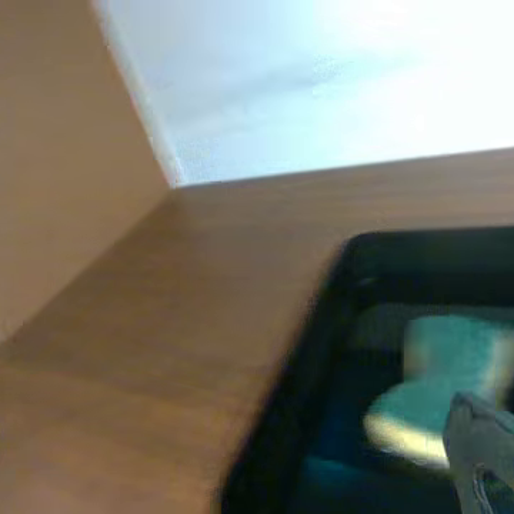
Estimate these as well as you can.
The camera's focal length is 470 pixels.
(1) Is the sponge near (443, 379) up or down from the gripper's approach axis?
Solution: down
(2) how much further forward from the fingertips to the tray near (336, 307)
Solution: 24.0cm
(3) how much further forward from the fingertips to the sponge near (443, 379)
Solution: 13.0cm
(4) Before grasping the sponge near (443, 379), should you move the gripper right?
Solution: yes
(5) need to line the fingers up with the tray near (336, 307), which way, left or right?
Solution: right
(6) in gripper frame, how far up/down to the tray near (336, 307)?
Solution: 12.3cm down
